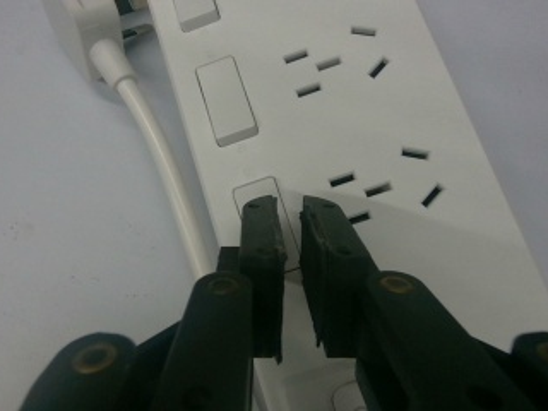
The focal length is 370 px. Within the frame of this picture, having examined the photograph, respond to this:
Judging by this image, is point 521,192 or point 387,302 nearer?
point 387,302

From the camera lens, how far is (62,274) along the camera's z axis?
14.2cm

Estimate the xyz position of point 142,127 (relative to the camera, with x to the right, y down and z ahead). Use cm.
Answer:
(-4.6, -2.7, 12.8)

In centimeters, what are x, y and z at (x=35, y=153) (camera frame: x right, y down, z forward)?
(-10.1, -2.2, 15.2)

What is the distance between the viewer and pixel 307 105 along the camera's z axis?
11.9 cm

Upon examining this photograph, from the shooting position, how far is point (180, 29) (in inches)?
5.03

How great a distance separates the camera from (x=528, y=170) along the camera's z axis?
13.4 cm

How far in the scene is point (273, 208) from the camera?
0.09 metres

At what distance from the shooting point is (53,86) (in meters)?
0.16

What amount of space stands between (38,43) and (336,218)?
0.525ft

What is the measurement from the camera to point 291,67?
121mm

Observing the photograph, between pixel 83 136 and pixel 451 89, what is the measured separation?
139 millimetres

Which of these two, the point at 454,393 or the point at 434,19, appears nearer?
the point at 454,393

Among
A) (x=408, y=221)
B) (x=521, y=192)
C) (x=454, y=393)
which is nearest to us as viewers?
(x=454, y=393)

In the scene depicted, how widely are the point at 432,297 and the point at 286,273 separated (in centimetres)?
3.7

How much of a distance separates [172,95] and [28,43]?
0.245 feet

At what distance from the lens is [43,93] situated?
156 millimetres

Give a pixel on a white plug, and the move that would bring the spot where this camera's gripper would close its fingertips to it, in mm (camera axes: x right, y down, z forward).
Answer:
[86, 29], offset (-68, -67, 12)

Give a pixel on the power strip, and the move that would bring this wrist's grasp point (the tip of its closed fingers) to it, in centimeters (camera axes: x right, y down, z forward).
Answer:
(372, 120), offset (2.7, -3.3, 0.4)
